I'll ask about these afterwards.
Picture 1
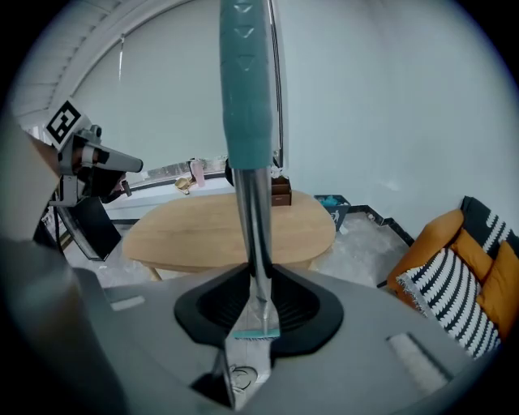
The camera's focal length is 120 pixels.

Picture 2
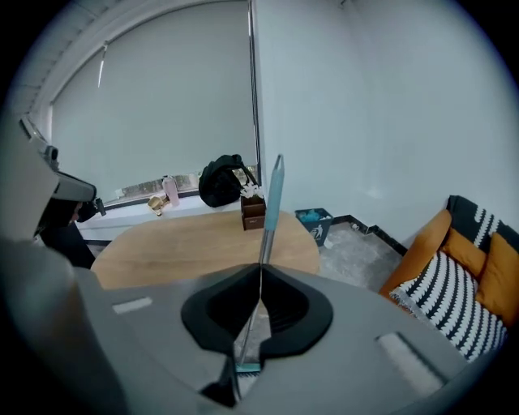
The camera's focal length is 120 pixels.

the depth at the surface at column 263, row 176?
Roughly 100.8 cm
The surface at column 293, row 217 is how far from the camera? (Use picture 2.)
Roughly 56.5 cm
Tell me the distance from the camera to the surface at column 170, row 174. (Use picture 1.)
Roughly 134.1 cm
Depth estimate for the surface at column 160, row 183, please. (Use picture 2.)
Roughly 113.3 cm
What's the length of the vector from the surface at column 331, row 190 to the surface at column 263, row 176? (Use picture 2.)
Roughly 63.2 cm
